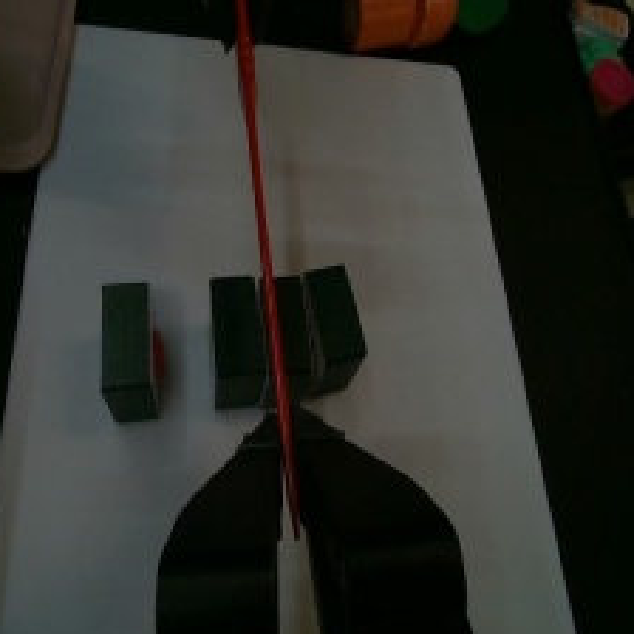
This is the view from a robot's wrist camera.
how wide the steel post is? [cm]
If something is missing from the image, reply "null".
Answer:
null
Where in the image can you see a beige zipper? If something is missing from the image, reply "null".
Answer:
null
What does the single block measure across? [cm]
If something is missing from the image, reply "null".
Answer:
1.8
